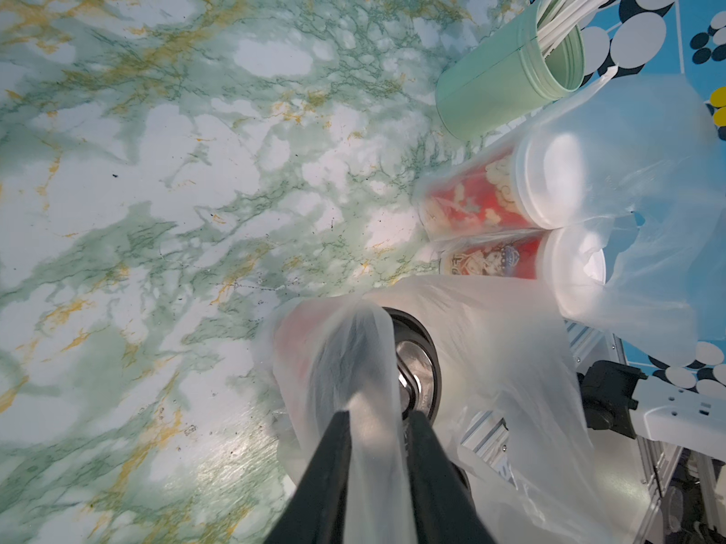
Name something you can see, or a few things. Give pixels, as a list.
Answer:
- thin clear plastic carrier bag (511, 339)

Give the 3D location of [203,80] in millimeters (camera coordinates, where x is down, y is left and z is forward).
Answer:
(-173, 153, 289)

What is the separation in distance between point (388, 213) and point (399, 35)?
237mm

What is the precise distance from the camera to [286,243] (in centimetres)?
33.0

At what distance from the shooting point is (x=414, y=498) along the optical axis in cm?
7.8

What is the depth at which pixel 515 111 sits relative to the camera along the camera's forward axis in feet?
1.290

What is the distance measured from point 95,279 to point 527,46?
18.87 inches

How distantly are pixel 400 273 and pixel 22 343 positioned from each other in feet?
1.154

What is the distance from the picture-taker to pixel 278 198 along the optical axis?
1.068 ft

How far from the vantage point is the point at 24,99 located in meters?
0.231

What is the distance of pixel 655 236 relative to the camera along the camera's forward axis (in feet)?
0.690

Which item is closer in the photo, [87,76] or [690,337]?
[690,337]

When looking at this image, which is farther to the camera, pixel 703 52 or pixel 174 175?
pixel 703 52

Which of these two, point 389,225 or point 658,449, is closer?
point 389,225

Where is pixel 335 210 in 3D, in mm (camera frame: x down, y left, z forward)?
(-70, 32, 359)

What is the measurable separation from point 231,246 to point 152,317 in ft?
0.285

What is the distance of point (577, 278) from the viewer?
0.909 ft

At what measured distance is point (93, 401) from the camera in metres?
0.255
